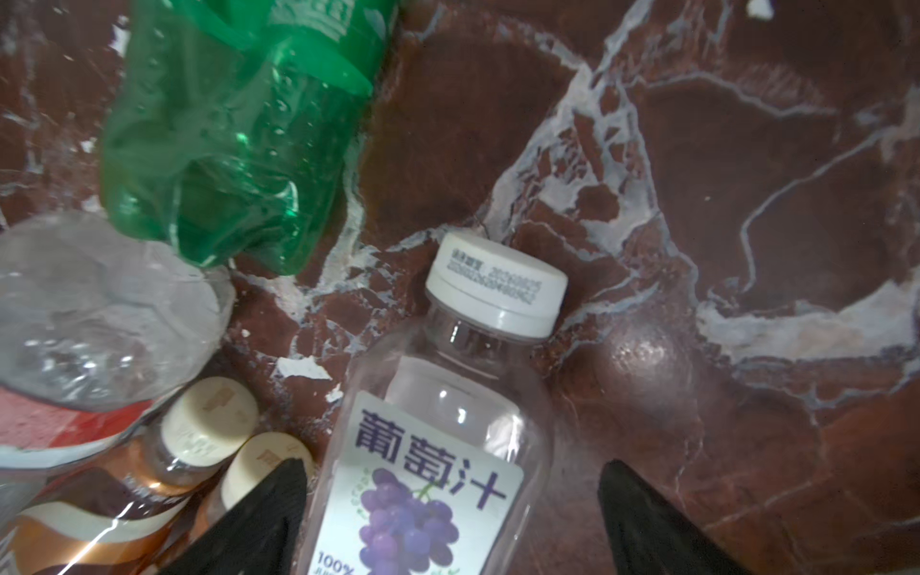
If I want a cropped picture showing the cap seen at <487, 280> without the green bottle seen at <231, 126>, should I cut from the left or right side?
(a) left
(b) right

a

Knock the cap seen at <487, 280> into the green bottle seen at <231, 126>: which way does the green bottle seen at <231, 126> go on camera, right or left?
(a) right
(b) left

b

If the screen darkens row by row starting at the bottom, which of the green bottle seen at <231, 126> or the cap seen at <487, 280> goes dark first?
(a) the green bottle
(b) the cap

b

